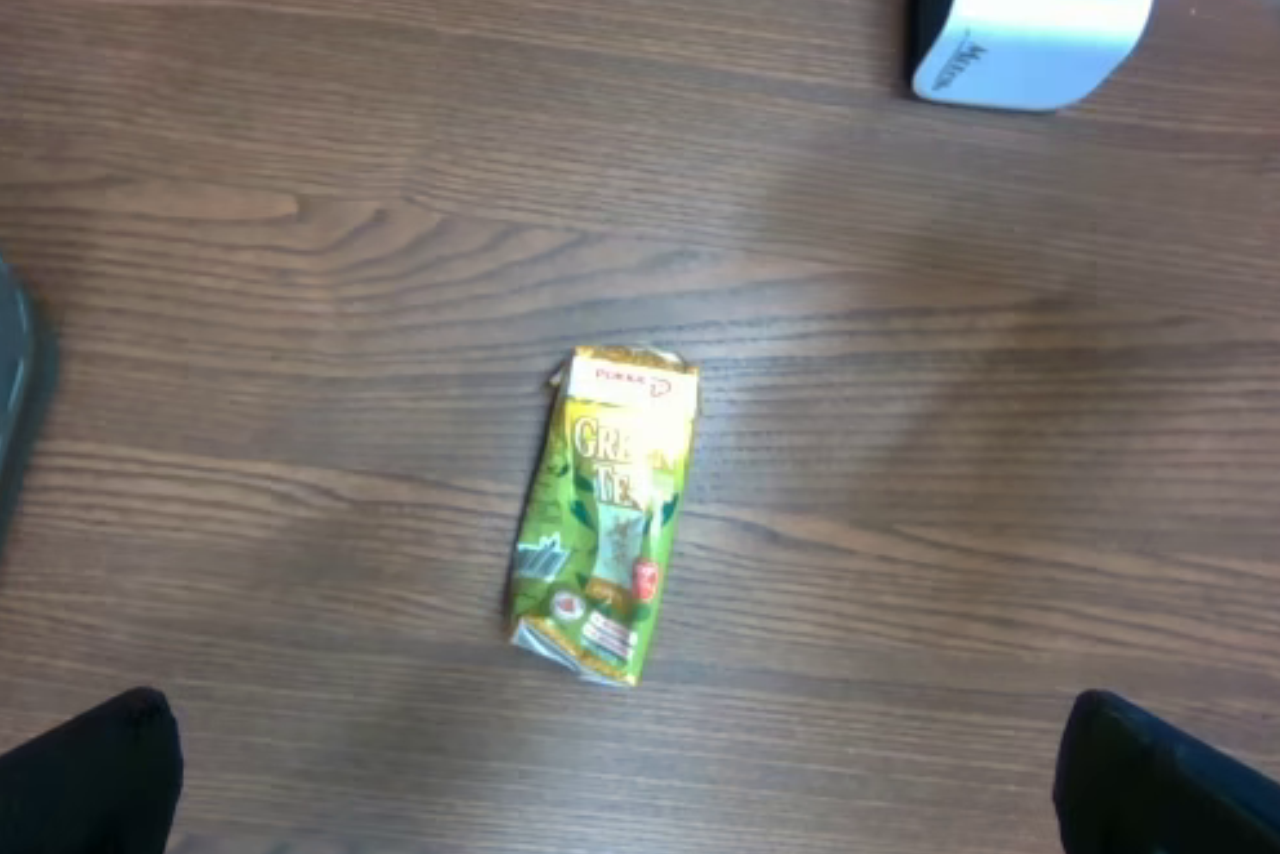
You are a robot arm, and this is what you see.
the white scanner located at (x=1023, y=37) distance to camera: 36.5 cm
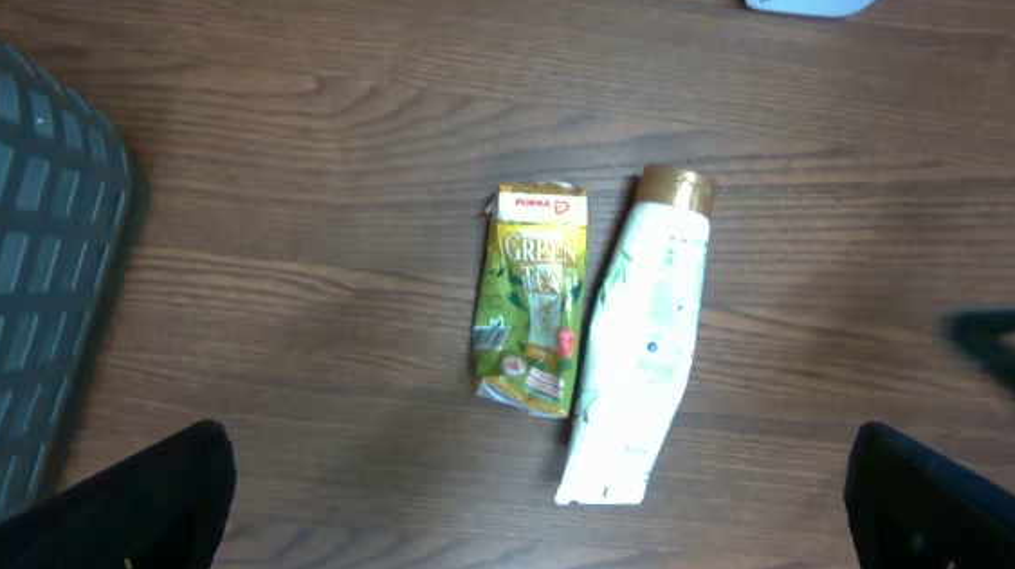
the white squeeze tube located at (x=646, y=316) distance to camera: 35.0 cm
